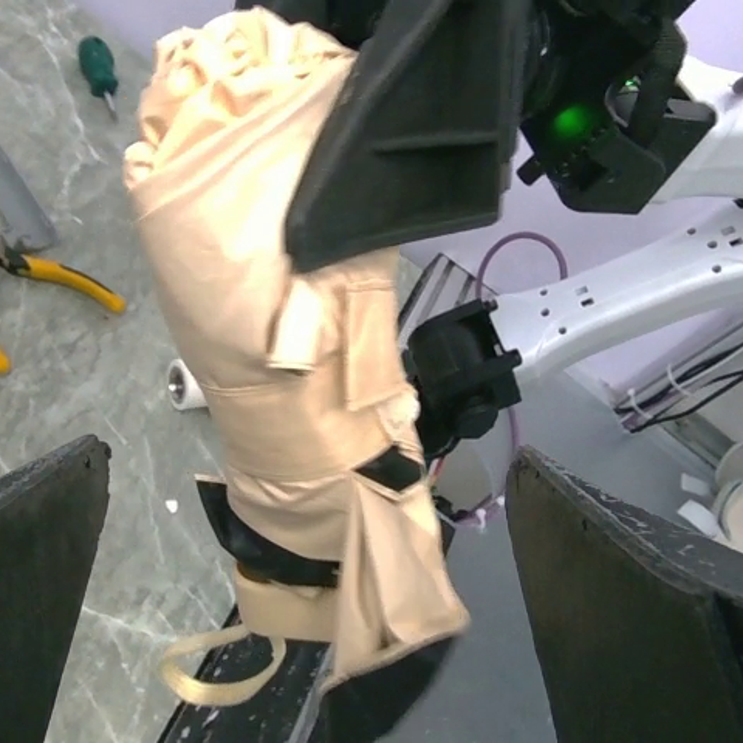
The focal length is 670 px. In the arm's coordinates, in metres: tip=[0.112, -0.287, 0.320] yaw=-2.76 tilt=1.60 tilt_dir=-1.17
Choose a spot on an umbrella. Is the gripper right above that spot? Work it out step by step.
Umbrella: pixel (301, 372)
Spot straight below the gripper: (48, 736)
Offset right in the image: about -0.006 m (measured in the arm's xy plane; from this camera angle, the point appears right of the landing spot)
Offset up in the image: about 0.017 m
Image right, in the arm's axes = (cos(yaw), sin(yaw)) = (cos(-2.76), sin(-2.76)) = (-0.928, -0.372)
Image up, in the arm's axes = (-sin(yaw), cos(yaw)) = (0.372, -0.928)
Move = offset right * image right + offset up * image up = -0.006 * (-0.928, -0.372) + 0.017 * (0.372, -0.928) = (0.012, -0.014) m
Target = tip + move = (0.112, -0.287) + (0.012, -0.014) = (0.124, -0.301) m
Distance to move = sqrt(0.012^2 + (-0.014)^2) = 0.018 m
Lined up (within 0.02 m)? 0.018 < 0.02, so yes
